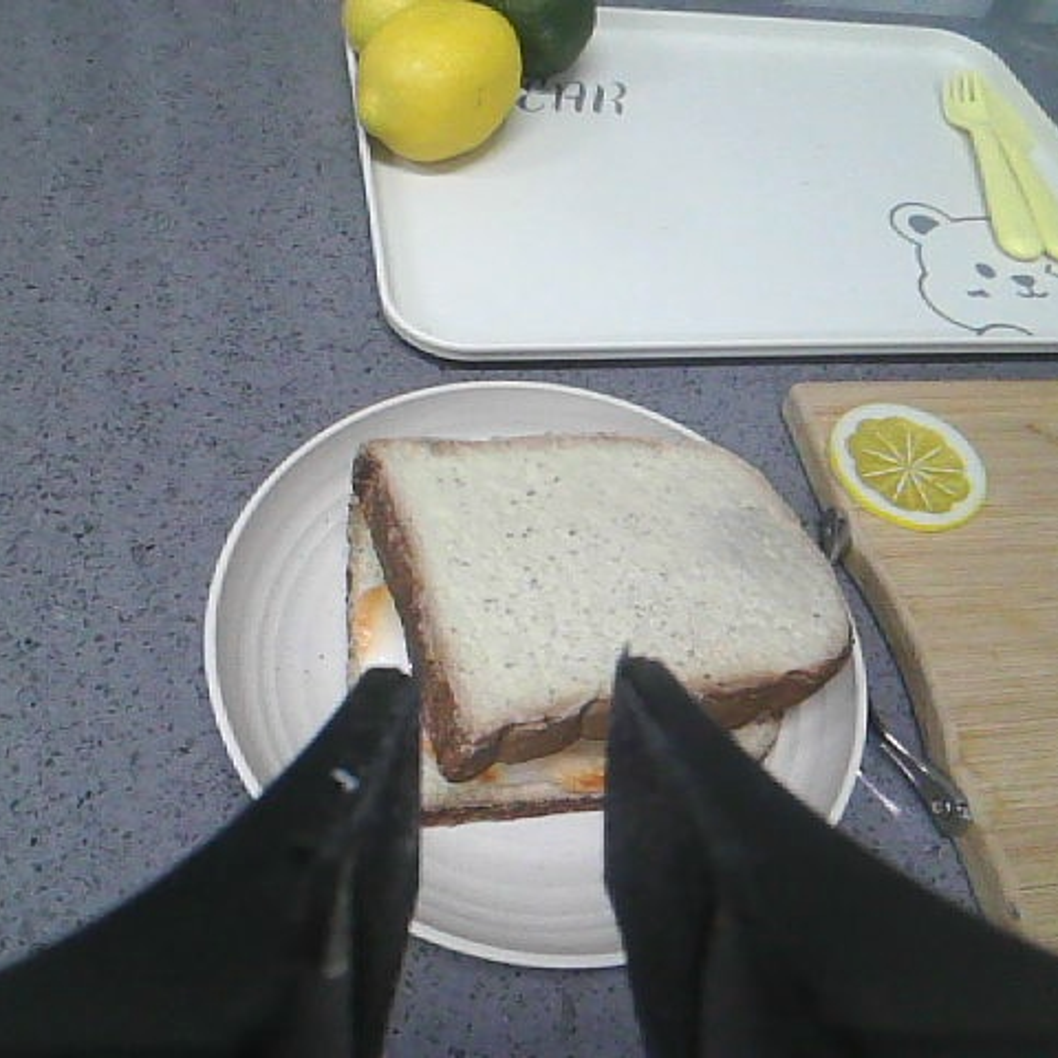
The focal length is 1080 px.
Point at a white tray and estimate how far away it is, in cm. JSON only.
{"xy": [737, 186], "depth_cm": 53.2}
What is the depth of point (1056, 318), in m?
0.498
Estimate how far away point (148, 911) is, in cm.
7.1
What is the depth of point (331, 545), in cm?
35.6
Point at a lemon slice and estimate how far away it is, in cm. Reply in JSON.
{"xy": [898, 457], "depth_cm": 40.2}
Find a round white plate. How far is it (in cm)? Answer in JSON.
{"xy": [512, 891], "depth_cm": 29.8}
